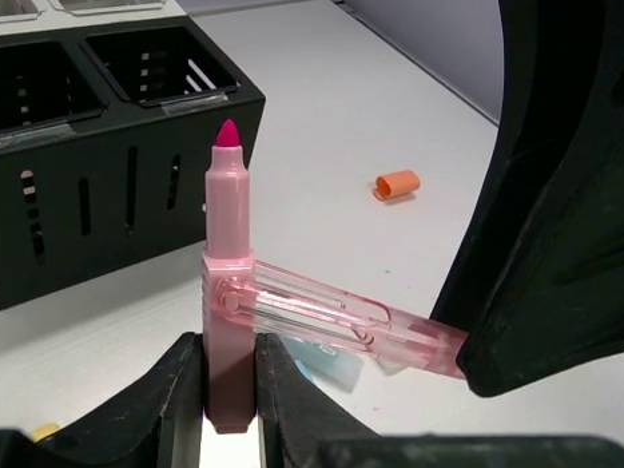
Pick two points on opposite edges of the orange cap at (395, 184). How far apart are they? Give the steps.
Physical size ~ 4.6 cm
Edge pixels: (373, 190), (419, 178)
Size in the image = sqrt((419 - 373)**2 + (190 - 178)**2) = 48 px
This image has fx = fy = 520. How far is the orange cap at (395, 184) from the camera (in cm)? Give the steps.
Depth = focal length * physical size / size in the image = 520 * 4.6 / 48 = 49.8 cm
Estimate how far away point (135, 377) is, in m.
0.339
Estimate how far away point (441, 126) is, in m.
0.609
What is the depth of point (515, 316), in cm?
13.2
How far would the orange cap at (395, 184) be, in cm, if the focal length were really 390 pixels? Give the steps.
Depth = focal length * physical size / size in the image = 390 * 4.6 / 48 = 37.4 cm
